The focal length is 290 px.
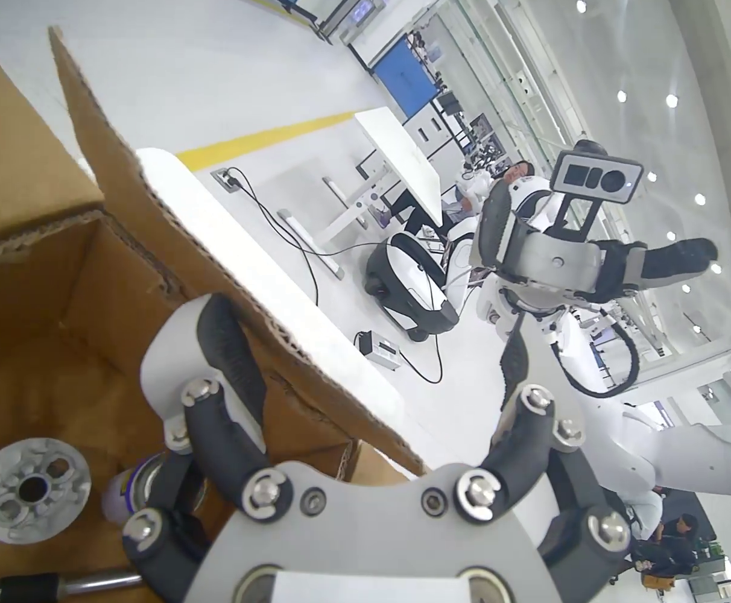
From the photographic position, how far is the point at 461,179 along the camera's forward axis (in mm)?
1613

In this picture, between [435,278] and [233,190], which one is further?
[435,278]

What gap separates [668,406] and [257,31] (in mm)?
9677

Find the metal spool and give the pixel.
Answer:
[36,488]

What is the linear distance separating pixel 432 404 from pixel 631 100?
896.3 centimetres

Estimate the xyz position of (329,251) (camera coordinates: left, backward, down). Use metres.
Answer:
(0.215, -1.721, -0.301)

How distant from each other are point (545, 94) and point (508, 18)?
205.8 cm

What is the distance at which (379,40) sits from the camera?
5.87m

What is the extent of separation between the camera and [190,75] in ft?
5.16

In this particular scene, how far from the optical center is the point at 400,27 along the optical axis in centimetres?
565.3

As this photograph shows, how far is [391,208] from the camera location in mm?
2534

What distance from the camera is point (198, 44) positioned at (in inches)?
69.72

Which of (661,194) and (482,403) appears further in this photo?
(661,194)

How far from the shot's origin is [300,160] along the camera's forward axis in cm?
204.6

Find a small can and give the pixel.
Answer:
(132, 493)

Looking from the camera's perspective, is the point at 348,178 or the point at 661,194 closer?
the point at 348,178

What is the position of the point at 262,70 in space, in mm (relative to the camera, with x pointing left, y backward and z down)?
(863, -2310, -1909)

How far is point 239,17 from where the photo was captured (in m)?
2.45

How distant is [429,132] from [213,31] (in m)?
1.83
